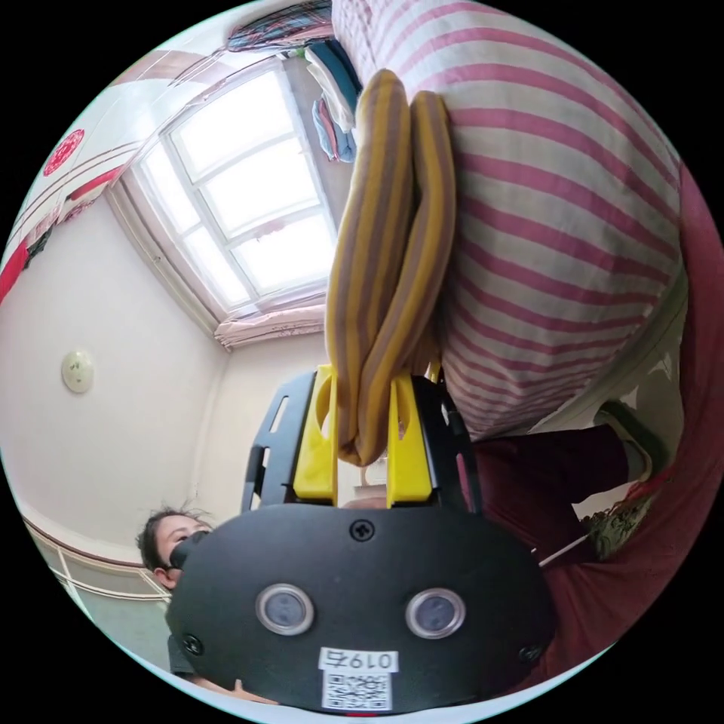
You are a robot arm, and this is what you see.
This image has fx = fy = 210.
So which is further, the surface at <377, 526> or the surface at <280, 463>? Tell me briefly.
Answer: The surface at <280, 463>, I'd say.
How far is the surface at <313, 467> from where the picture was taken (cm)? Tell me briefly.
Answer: Approximately 6.8 cm.
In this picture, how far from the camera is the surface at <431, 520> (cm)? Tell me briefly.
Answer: About 4.5 cm from the camera.
